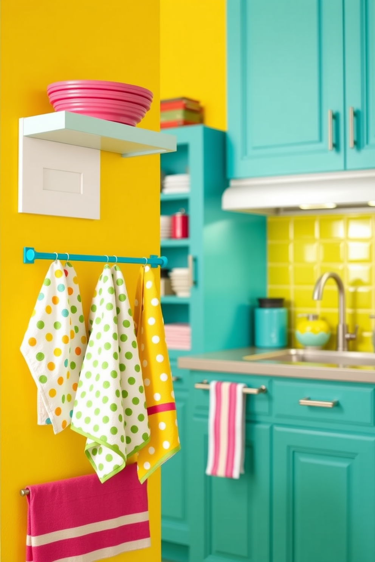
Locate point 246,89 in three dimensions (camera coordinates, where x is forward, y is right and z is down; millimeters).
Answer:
(3244, 257, -840)

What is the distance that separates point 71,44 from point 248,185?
70.8 inches

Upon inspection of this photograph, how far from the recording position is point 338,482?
2.72 m

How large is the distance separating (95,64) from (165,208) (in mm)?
2034

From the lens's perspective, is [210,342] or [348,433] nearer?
[348,433]

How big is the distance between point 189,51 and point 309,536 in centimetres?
237

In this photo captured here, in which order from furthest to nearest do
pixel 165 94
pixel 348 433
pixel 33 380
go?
pixel 165 94, pixel 348 433, pixel 33 380

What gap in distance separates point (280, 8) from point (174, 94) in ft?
2.73

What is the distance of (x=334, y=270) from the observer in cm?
344

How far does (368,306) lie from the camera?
3.33 m

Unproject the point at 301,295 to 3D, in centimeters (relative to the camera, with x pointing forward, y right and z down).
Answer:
(354, 54, 7)

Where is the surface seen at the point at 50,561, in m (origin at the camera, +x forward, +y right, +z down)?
(1.40, -0.26, 0.53)

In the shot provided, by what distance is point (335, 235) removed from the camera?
11.3ft

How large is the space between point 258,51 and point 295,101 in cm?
30

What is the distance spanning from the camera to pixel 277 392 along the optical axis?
286 cm

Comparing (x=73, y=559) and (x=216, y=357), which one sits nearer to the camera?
(x=73, y=559)

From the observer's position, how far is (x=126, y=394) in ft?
4.82

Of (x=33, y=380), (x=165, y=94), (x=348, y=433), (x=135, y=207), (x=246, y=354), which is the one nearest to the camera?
(x=33, y=380)

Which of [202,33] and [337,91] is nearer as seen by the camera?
[337,91]

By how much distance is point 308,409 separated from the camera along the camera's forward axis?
2.78 m

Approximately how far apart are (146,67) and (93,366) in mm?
746

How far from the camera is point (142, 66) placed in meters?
1.73

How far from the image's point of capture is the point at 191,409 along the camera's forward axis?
124 inches
